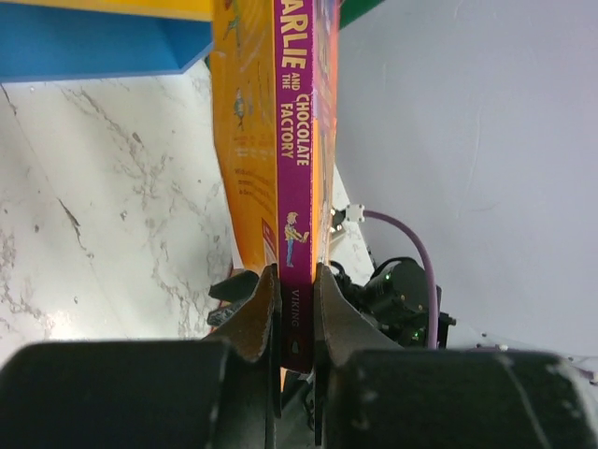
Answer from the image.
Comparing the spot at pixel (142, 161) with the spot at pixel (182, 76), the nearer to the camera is the spot at pixel (142, 161).
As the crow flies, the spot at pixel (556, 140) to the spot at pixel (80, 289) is 70.8 centimeters.
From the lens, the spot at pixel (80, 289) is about 36.8 centimeters away.
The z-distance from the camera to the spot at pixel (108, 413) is 3.0 centimeters.
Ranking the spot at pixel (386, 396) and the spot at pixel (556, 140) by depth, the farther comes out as the spot at pixel (556, 140).
